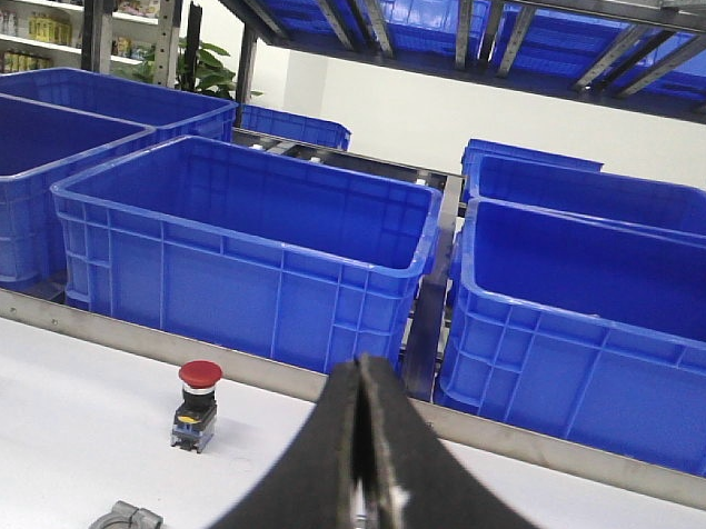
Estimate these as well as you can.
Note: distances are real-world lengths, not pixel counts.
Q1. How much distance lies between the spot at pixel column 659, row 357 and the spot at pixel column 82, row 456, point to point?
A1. 537mm

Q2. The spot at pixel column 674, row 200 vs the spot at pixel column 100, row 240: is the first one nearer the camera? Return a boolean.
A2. false

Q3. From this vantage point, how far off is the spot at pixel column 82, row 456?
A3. 486mm

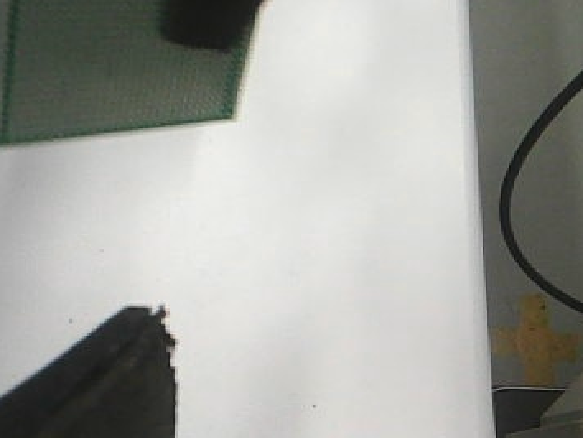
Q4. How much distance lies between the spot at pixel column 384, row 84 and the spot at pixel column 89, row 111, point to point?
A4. 184mm

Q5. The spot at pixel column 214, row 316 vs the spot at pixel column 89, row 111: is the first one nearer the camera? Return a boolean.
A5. false

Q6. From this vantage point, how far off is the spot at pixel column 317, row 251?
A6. 347mm

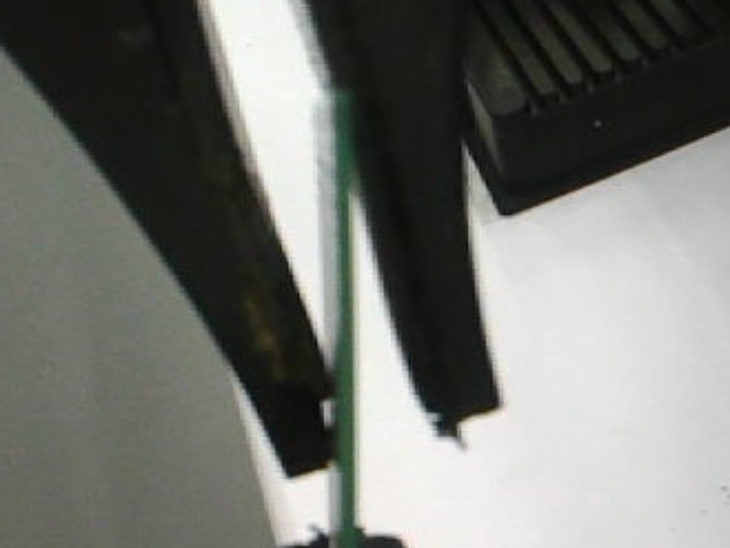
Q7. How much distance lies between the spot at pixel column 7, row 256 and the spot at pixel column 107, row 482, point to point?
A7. 407mm

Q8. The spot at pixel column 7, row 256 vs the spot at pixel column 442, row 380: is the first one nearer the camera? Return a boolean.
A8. false

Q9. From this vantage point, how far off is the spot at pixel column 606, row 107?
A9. 361mm

